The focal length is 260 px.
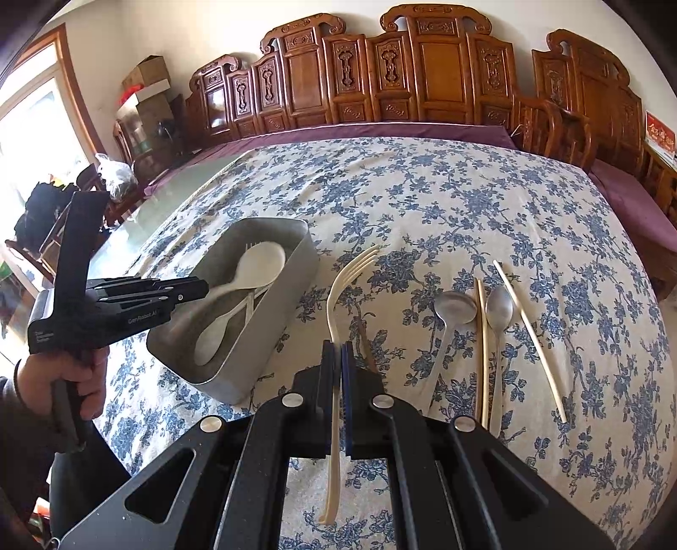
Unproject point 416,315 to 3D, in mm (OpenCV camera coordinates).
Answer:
(77, 29, 243)

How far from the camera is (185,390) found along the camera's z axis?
232mm

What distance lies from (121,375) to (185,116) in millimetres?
2070

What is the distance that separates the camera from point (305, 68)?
1.018m

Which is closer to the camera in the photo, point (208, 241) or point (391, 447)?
point (391, 447)

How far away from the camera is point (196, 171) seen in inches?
29.97

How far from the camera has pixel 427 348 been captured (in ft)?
0.715

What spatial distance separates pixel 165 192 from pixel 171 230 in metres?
0.379

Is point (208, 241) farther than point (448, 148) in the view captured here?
No

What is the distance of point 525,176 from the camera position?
37.8 centimetres

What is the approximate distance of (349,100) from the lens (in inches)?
41.88

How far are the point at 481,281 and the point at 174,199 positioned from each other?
0.774 meters

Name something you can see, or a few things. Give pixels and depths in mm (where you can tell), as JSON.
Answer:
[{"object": "floral cloth", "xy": [444, 203], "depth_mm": 352}, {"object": "cream fork", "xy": [334, 296]}]

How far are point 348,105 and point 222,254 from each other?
3.857 ft

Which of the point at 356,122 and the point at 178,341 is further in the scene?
the point at 356,122

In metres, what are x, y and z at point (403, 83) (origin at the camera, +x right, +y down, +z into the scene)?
(0.307, -0.938, 0.909)

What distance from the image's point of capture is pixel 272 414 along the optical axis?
7.1cm

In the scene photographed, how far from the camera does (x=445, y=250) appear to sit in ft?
0.952
